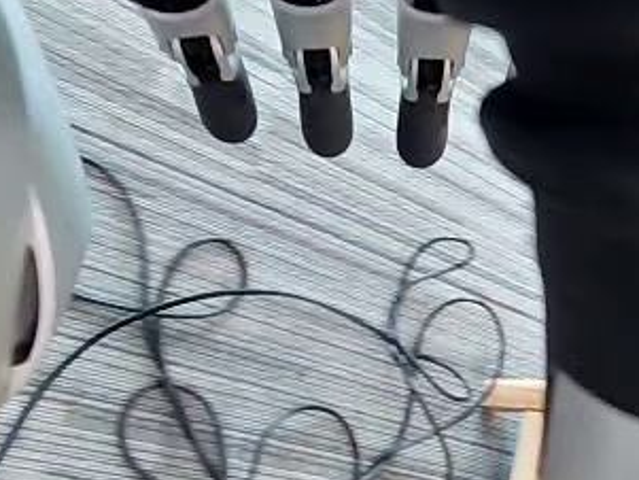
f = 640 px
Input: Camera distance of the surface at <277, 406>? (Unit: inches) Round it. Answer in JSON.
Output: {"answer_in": 26}
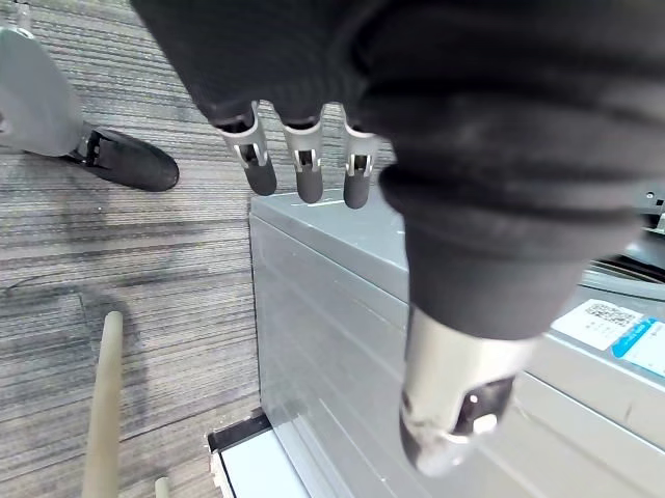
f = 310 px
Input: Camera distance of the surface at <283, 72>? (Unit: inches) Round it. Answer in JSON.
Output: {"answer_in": 2}
